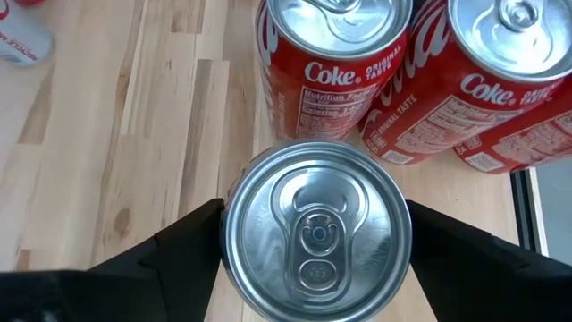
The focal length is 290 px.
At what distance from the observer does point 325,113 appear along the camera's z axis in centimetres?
13.3

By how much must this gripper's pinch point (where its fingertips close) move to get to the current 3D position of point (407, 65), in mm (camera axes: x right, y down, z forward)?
(40, -60, 17)

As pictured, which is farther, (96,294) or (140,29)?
(140,29)

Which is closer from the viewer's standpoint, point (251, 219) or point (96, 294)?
point (96, 294)

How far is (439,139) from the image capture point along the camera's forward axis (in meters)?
0.150

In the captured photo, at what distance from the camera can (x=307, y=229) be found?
0.090 m

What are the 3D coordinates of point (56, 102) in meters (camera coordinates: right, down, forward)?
(-0.308, -0.077, 0.376)

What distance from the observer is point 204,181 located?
14.12 inches

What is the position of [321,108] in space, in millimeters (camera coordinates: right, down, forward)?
(13, -23, 129)

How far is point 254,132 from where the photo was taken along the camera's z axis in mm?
374

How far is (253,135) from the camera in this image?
0.373 metres

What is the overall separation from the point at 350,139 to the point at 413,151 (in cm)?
4.9

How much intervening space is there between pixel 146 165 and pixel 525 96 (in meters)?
0.371

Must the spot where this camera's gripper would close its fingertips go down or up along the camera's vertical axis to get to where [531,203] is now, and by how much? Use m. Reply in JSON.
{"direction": "down", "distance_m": 0.031}

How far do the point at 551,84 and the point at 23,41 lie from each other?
50.3 centimetres

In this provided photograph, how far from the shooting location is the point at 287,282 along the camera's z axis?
0.283 ft

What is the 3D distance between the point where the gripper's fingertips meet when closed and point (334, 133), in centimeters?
6.5

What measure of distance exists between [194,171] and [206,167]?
16 millimetres

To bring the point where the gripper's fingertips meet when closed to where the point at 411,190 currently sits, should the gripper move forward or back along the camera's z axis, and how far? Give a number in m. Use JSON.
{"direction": "forward", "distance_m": 0.102}

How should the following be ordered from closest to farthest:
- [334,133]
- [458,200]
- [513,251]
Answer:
1. [513,251]
2. [334,133]
3. [458,200]

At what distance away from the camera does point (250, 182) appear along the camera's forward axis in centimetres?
9.0

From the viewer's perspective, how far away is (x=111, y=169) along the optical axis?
0.359 meters

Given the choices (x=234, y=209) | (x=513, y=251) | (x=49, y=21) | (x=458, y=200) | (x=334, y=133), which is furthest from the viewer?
(x=49, y=21)

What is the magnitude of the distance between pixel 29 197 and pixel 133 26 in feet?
0.848

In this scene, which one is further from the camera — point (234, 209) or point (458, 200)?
point (458, 200)

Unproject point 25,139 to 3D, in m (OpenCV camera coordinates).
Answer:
(-0.337, -0.028, 0.364)
